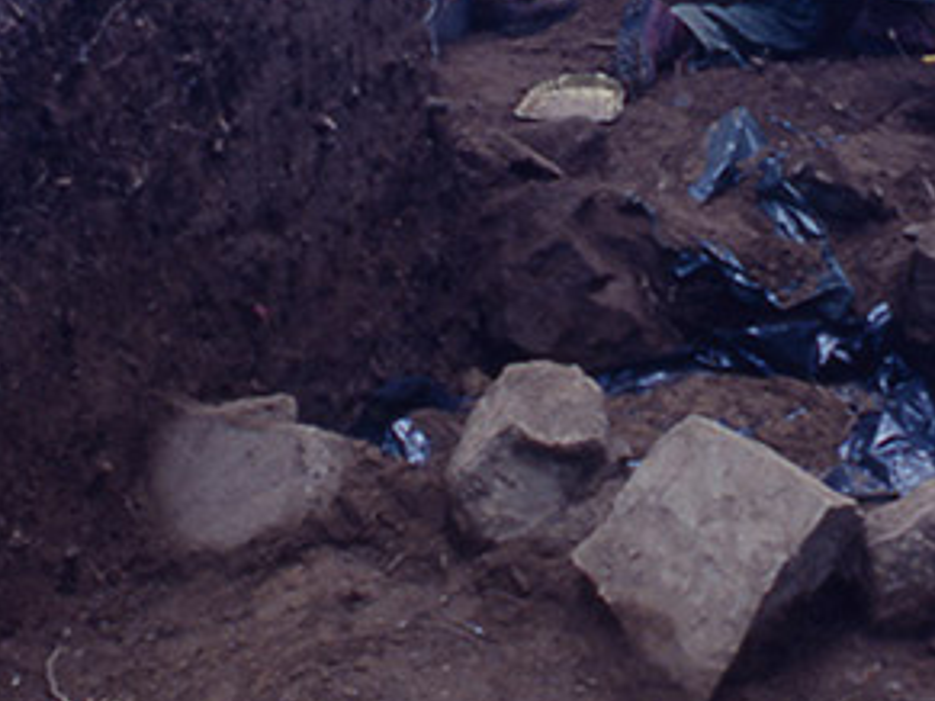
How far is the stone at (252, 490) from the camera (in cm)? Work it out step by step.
Endpoints: (149, 461), (359, 461)
Real size ≈ 38.3 cm
Size in pixels = 359 - 149 = 210 px
Focal length ≈ 2080 px
Depth = focal length * real size / size in pixels = 2080 * 38.3 / 210 = 379.4 cm
